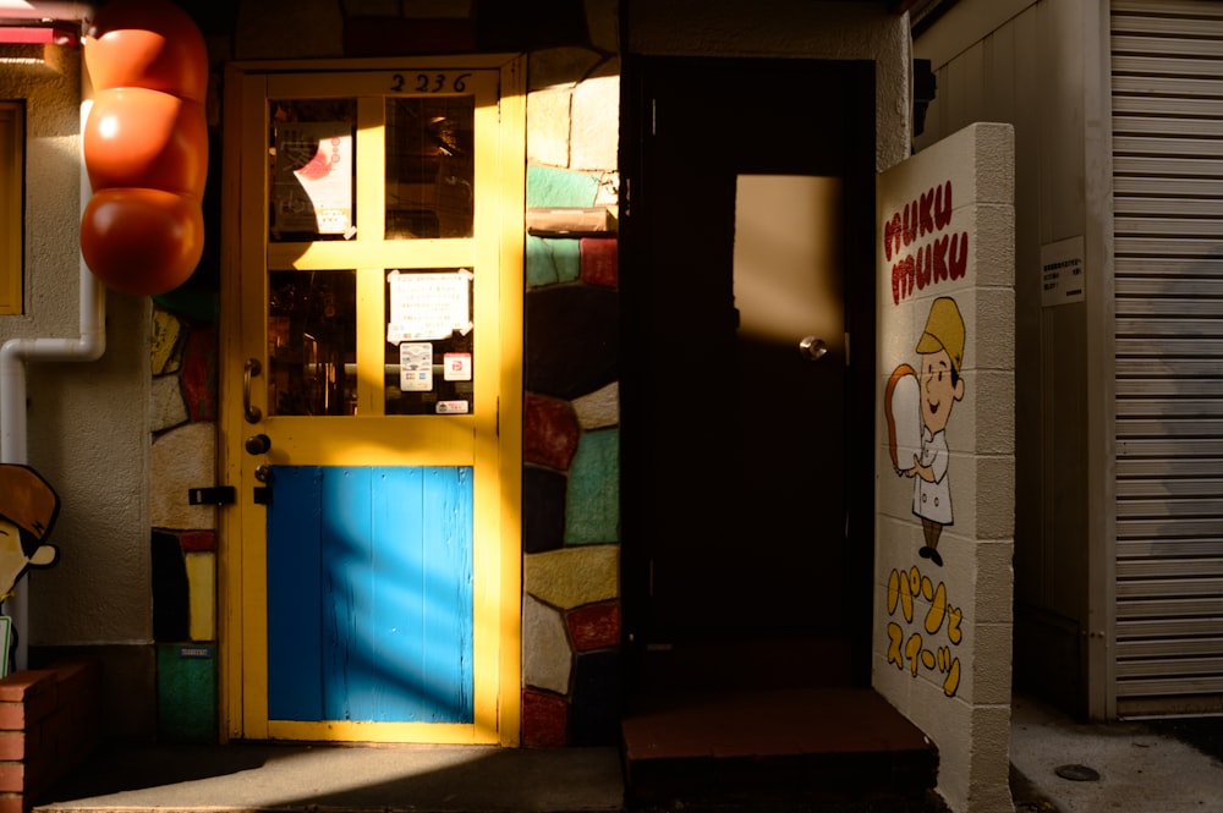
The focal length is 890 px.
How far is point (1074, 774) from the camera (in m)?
3.52
